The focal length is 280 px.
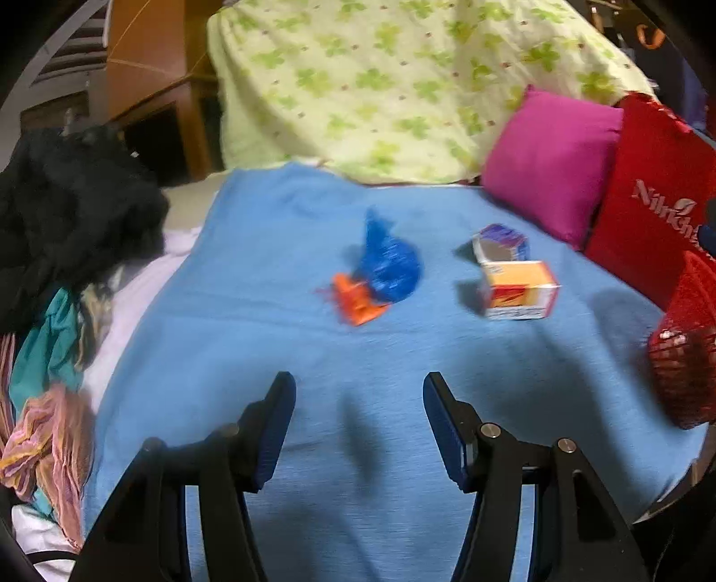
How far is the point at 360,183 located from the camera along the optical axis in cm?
70.3

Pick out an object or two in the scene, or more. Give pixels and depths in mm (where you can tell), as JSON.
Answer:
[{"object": "magenta cushion", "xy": [550, 156], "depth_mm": 382}, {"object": "red paper bag", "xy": [658, 210]}, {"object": "green-patterned quilt", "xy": [394, 85], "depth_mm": 703}, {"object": "blue cloth", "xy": [277, 340], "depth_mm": 280}]

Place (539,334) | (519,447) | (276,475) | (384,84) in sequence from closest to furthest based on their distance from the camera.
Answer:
(519,447)
(276,475)
(539,334)
(384,84)

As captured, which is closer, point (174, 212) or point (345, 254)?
point (345, 254)

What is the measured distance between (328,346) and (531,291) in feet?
0.716

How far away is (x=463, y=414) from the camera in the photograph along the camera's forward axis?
85 mm

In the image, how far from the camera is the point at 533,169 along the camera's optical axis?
0.428 meters

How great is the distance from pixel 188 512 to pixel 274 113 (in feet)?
3.082

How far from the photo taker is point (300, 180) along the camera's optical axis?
561 millimetres

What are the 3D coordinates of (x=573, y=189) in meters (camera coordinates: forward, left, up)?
(0.359, -0.407, 0.221)

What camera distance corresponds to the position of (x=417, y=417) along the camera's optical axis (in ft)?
0.680

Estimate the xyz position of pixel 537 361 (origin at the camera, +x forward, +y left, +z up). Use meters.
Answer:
(0.230, -0.182, -0.055)

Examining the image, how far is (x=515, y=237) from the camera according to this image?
0.339 metres

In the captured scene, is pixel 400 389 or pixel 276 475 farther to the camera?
pixel 400 389

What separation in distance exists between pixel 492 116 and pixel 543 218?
468 mm

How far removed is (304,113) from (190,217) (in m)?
0.465

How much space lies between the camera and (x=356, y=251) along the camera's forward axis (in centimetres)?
40.6

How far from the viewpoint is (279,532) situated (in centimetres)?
14.1
